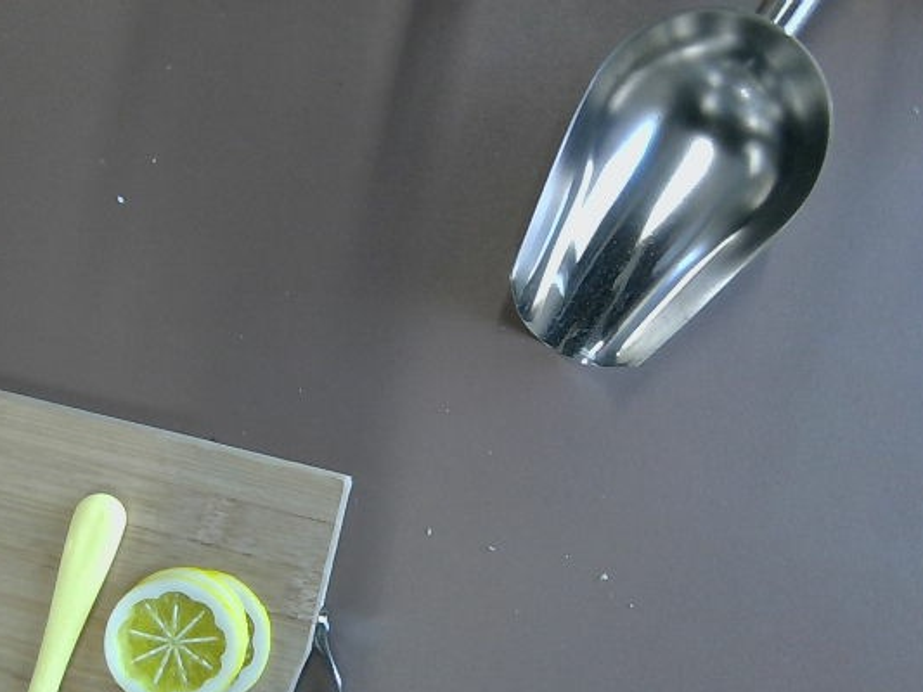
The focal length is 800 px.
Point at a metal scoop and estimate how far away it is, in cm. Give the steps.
Location: (693, 147)
Opposite edges: (573, 118), (783, 223)
Size in pixels = sqrt((783 - 573)^2 + (223 - 118)^2) = 235 px
Actual size ≈ 9.5 cm
Distance from the camera = focal length * actual size / size in pixels = 800 * 9.5 / 235 = 32.3 cm
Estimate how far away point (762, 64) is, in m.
0.31
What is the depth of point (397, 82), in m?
0.36
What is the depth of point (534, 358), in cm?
35.9
